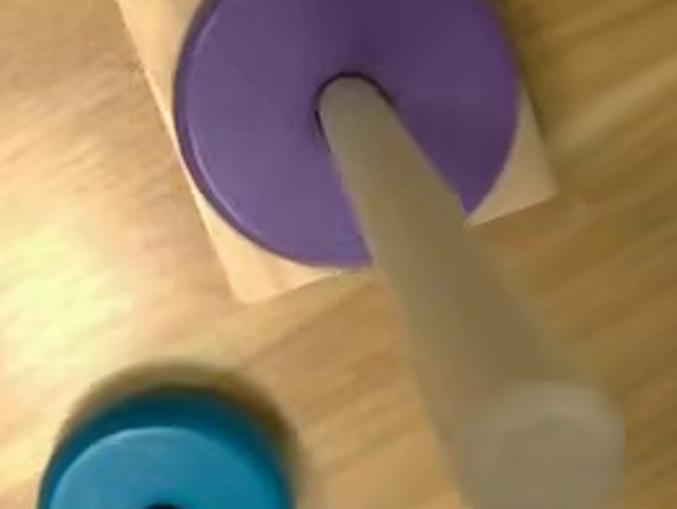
The camera is separated from the point at (670, 474) by 11.9 in.
The camera is separated from the point at (241, 228) by 8.9 in.
The camera is separated from the point at (55, 29) by 9.7 in.
The camera is separated from the point at (484, 37) by 8.6 in.
The camera is separated from the point at (543, 456) by 3.4 in.
The camera is separated from the point at (572, 313) by 11.1 in.
